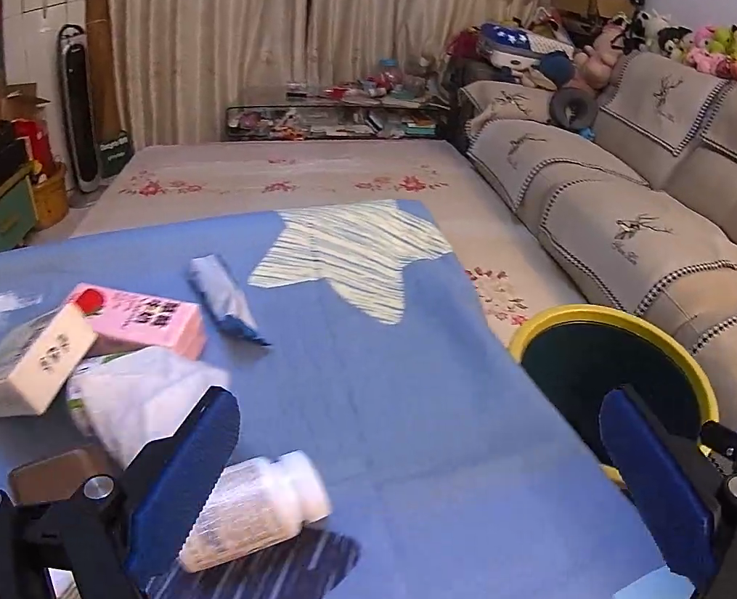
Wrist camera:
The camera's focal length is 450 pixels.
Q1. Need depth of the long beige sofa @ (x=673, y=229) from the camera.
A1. approximately 42.6 in

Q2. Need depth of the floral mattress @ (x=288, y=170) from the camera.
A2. approximately 79.5 in

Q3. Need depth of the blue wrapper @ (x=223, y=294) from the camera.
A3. approximately 14.2 in

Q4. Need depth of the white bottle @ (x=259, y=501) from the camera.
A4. approximately 7.9 in

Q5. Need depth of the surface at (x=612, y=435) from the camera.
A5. approximately 3.8 in

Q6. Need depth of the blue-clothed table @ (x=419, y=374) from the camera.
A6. approximately 13.1 in

